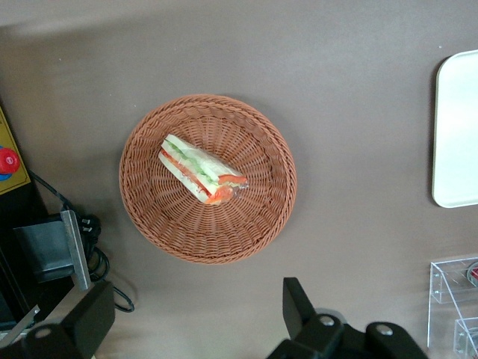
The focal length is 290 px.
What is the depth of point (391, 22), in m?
0.45
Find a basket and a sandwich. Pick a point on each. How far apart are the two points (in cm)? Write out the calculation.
Basket: pixel (196, 232), depth: about 55.4 cm
Sandwich: pixel (214, 182), depth: about 40.1 cm
Difference across the image: about 10.6 cm
Depth difference = 55.4 - 40.1 = 15.3 cm
Distance = sqrt(difference across the image^2 + depth difference^2) = sqrt(10.6^2 + 15.3^2) = 18.6 cm
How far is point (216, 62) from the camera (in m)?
0.47
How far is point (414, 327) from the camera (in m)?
0.63
